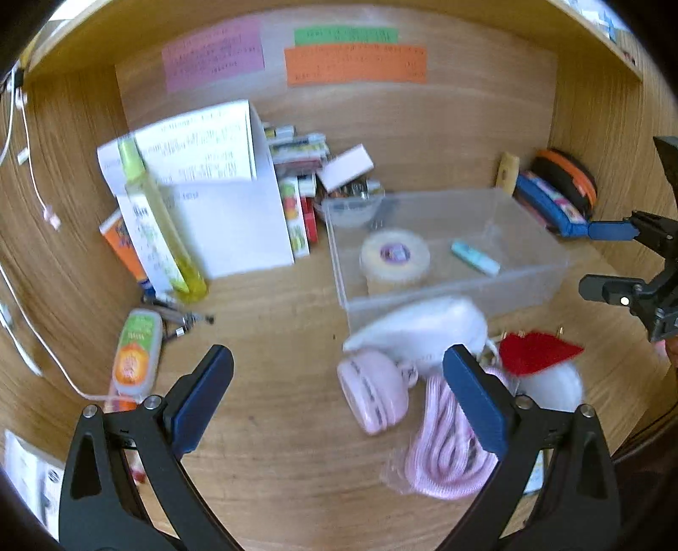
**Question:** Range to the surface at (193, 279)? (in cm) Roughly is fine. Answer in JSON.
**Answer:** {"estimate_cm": 29}

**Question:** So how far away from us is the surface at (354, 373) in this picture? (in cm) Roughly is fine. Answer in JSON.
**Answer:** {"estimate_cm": 17}

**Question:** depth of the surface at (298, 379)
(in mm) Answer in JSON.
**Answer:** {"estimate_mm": 223}

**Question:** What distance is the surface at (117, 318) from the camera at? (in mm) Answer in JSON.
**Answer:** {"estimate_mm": 230}

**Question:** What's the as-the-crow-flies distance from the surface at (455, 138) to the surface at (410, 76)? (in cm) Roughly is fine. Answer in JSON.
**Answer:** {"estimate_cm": 14}

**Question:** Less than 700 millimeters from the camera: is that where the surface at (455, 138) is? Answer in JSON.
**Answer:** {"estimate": true}

